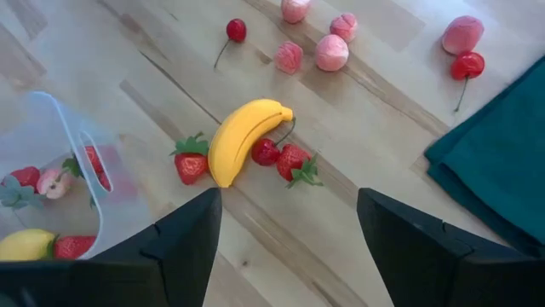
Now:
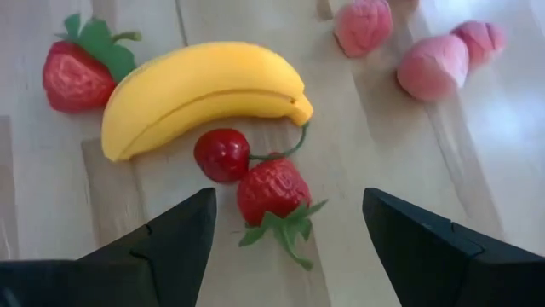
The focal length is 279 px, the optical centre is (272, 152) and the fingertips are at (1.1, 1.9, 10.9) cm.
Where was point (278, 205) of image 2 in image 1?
[295, 165]
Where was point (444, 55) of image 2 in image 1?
[329, 49]
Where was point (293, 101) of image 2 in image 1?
[281, 113]
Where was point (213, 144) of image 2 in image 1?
[258, 151]
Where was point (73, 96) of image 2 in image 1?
[196, 172]
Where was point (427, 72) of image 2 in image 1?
[328, 61]
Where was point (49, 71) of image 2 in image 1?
[183, 168]
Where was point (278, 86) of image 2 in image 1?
[271, 111]
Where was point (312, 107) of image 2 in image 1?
[291, 109]
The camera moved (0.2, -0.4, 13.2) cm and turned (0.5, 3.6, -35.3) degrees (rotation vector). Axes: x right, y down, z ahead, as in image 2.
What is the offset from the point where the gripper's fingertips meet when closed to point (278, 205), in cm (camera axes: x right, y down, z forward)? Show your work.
Same point in image 1: (295, 165)
Lens distortion: small
Corrected for the turn = (295, 165) rotated by (-0.5, -3.6, 35.3) degrees = (266, 173)
Parallax in y = 173 − 205 = -32 px
Pixels from centre = 173 − 152 = 21 px
Depth = (focal length × move down − pixels from centre × move ahead) / parallax = (279 × (-0.4) − 21 × 13.2) / (-32) = (-111.6 − 277.2) / (-32) = -388.8 / (-32) = 12.2 cm
Right of the camera = (x − centre x) × depth / focal length = (278 − 272) × 12.2 / 279 = 0.3 cm
Down from the camera = (y − centre y) × depth / focal length = (205 − 152) × 12.2 / 279 = 2.3 cm
From the fingertips = (right, down, depth) − fingertips = (0.3, 2.3, 12.2) − (1.1, 1.9, 10.9) = (-0.8, 0.4, 1.3) cm
If I closed now, would that point be between the fingertips? maybe
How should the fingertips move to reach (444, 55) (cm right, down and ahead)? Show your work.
Same point in image 1: (329, 49)
Lens distortion: small
Corrected for the turn = (329, 49) rotated by (-0.5, -3.6, 35.3) degrees = (359, 99)
Parallax in x = 359 − 444 = -85 px
Pixels from centre = 359 − 272 = 87 px
Depth = (focal length × move right − pixels from centre × move ahead) / parallax = (279 × 0.2 − 87 × 13.2) / (-85) = (55.8 − 1148.4) / (-85) = -1092.6 / (-85) = 12.9 cm
Right of the camera = (x − centre x) × depth / focal length = (444 − 272) × 12.9 / 279 = 8.0 cm
Down from the camera = (y − centre y) × depth / focal length = (55 − 152) × 12.9 / 279 = -4.5 cm
From the fingertips = (right, down, depth) − fingertips = (8.0, -4.5, 12.9) − (1.1, 1.9, 10.9) = (6.9, -6.4, 2.0) cm
If I closed now, would that point be between the fingertips? no
